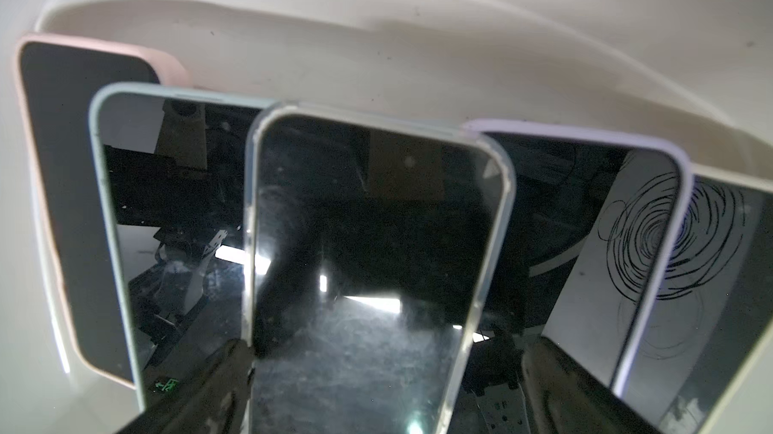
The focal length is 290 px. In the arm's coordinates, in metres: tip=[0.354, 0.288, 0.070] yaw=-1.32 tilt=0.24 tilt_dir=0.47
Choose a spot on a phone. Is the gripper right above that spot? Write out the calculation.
Phone: pixel (65, 66)
Going straight down, the gripper lands at: (391, 349)
Offset right in the image ~ -0.121 m
Offset up in the image ~ 0.088 m
Image right, in the arm's axes = (cos(yaw), sin(yaw)) = (cos(-1.32), sin(-1.32)) = (0.248, -0.969)
Image up, in the arm's axes = (-sin(yaw), cos(yaw)) = (0.969, 0.248)
Move = offset right * image right + offset up * image up = -0.121 * (0.248, -0.969) + 0.088 * (0.969, 0.248) = (0.055, 0.139) m
New position = tip + move = (0.354, 0.288) + (0.055, 0.139) = (0.409, 0.427) m
Distance to move = sqrt(0.055**2 + 0.139**2) = 0.149 m
Lined up (within 0.02 m)? 0.149 >= 0.02, so no
